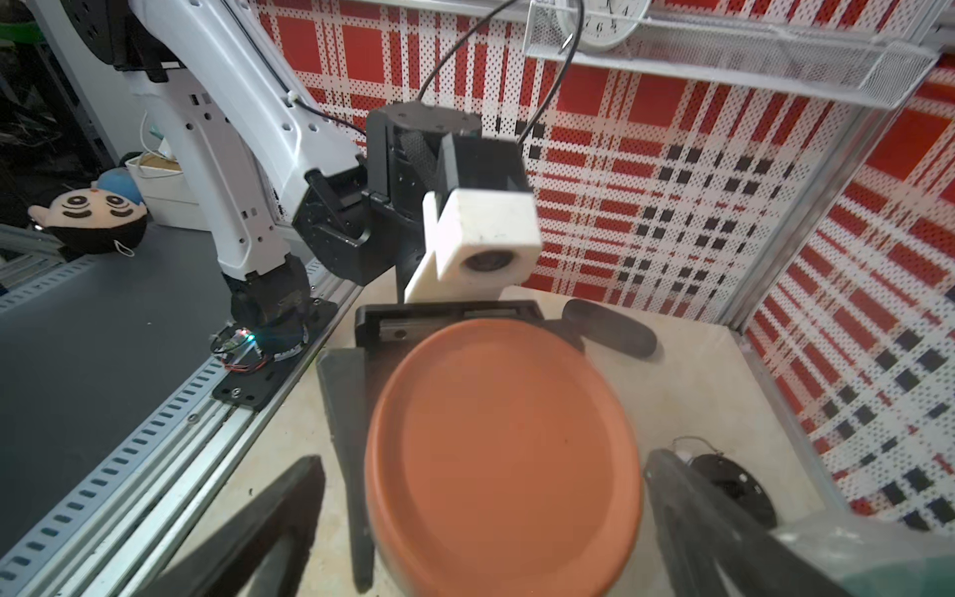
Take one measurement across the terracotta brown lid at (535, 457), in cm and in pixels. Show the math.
Physical size: about 8.5 cm
Opposite edges: (366, 456), (638, 459)
Size in pixels = sqrt((638 - 366)^2 + (459 - 456)^2) = 272 px
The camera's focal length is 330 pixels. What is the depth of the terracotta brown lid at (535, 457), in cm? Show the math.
Distance from the camera = focal length * physical size / size in pixels = 330 * 8.5 / 272 = 10.3 cm
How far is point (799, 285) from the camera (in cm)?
56.7
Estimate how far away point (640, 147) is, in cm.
55.7
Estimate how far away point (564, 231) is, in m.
0.67
